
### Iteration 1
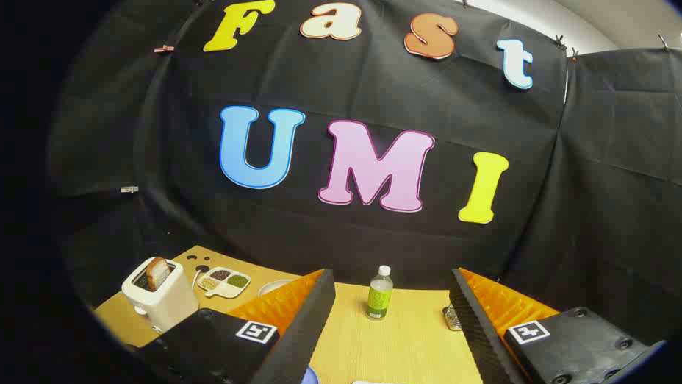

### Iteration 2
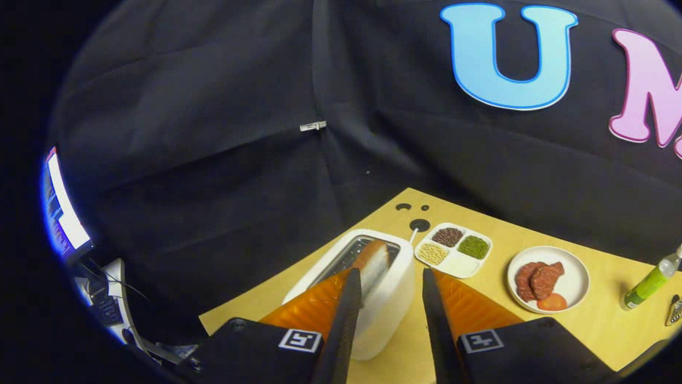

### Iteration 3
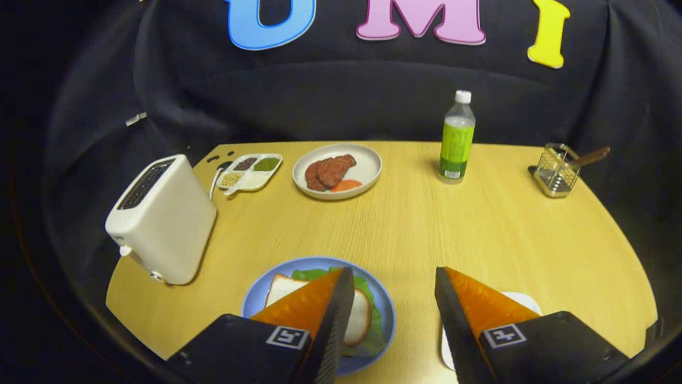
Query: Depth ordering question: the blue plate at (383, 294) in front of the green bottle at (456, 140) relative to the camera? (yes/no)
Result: yes
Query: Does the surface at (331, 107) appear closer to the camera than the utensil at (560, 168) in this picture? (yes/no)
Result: no
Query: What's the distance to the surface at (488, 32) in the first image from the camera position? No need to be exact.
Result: approximately 24 in
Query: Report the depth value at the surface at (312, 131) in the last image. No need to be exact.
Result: approximately 29 in
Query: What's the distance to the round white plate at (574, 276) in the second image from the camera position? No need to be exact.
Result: approximately 12 in
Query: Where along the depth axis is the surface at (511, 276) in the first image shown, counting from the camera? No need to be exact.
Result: approximately 32 in
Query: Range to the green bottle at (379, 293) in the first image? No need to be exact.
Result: approximately 23 in
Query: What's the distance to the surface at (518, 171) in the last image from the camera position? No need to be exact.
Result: approximately 18 in
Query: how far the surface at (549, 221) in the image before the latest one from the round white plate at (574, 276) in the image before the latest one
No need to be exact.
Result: approximately 8 in
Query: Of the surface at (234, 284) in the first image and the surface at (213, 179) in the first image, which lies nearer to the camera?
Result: the surface at (234, 284) in the first image
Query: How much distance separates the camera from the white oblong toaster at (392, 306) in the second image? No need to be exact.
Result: approximately 11 in
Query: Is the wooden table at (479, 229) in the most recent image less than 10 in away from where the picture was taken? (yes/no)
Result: no
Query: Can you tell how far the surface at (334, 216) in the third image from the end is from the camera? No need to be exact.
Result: approximately 32 in
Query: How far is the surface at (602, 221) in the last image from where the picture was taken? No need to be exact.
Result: approximately 11 in
